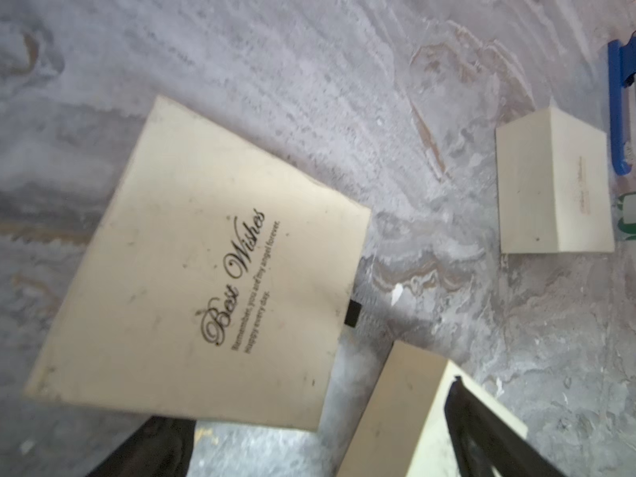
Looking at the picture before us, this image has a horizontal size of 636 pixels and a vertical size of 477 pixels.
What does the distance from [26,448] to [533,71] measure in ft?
1.244

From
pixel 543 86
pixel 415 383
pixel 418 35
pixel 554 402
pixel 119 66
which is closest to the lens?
pixel 119 66

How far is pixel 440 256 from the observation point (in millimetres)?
171

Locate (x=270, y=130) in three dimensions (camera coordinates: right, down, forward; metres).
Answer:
(-0.022, -0.047, 0.126)

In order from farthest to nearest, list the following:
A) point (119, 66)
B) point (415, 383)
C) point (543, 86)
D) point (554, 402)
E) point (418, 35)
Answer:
point (543, 86)
point (554, 402)
point (418, 35)
point (415, 383)
point (119, 66)

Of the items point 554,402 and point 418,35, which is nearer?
point 418,35

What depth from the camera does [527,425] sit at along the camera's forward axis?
0.658ft

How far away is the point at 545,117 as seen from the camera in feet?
0.580

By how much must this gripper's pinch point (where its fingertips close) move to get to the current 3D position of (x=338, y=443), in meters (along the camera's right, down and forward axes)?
(0.009, 0.043, 0.036)

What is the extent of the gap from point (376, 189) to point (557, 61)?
263mm

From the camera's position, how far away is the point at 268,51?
0.128m

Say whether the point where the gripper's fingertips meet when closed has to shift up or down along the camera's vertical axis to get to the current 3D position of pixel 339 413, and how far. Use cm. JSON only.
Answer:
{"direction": "down", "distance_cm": 3.0}

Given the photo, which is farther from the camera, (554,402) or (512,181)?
(554,402)

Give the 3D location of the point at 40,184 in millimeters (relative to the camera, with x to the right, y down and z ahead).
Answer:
(-92, -17, 90)

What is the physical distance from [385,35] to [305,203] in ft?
0.424

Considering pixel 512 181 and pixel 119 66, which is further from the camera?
pixel 512 181

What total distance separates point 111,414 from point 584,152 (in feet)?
1.011

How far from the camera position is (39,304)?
88mm

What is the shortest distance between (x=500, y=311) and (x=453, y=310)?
51 millimetres

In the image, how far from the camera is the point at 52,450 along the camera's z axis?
8.6 cm

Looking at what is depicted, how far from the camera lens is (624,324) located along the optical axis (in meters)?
0.294

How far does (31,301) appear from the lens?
87 mm

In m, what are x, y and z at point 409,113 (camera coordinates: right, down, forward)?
(0.057, -0.072, 0.166)

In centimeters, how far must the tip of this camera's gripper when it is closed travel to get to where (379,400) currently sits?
5.7

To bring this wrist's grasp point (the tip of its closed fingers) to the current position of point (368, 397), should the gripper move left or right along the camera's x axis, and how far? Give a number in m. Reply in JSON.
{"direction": "right", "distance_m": 0.026}

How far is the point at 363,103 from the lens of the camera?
0.151 m

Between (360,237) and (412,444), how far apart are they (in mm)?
87
